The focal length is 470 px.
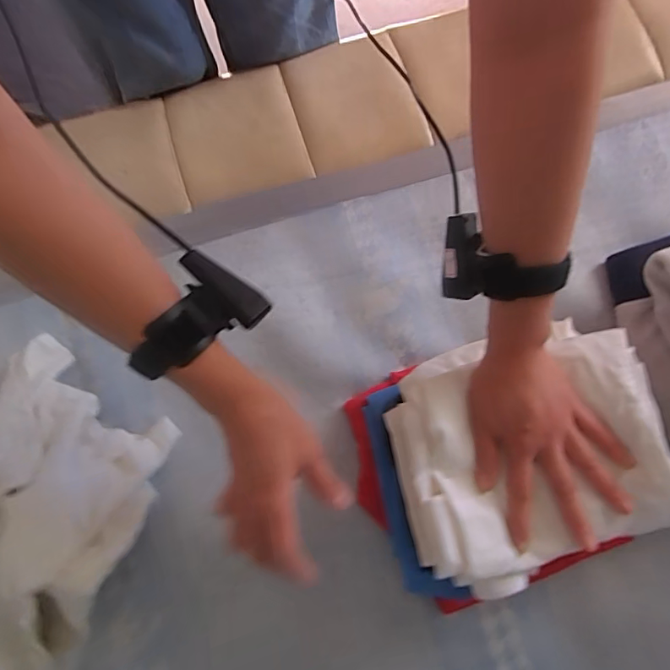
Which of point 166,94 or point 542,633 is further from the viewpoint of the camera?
point 166,94

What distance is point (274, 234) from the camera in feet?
1.823

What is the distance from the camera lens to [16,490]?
1.514 feet

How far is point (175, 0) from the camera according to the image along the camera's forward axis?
54.1 centimetres

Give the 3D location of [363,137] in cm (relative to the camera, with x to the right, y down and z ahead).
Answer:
(4.2, -25.8, 62.1)

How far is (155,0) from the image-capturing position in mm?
525

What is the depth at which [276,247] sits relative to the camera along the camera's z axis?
55.2 centimetres

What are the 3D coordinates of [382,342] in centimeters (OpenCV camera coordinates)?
(5.5, 0.9, 51.7)

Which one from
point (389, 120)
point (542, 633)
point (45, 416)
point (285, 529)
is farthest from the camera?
point (389, 120)

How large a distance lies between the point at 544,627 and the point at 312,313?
1.312 ft

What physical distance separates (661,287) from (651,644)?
13.97 inches

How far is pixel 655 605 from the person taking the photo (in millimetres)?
442

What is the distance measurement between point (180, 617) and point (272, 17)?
0.661 metres

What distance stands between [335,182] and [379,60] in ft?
0.600

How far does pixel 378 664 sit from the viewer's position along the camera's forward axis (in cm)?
46.2

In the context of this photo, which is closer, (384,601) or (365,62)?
(384,601)

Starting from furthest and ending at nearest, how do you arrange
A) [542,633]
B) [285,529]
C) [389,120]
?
[389,120], [542,633], [285,529]

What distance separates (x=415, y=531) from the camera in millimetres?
411

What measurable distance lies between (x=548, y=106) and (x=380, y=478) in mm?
348

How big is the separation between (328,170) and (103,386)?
369 mm

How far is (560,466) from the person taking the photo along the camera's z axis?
1.239 feet

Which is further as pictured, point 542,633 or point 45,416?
point 45,416

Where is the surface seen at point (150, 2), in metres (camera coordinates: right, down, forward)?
(-0.189, -0.348, 0.524)
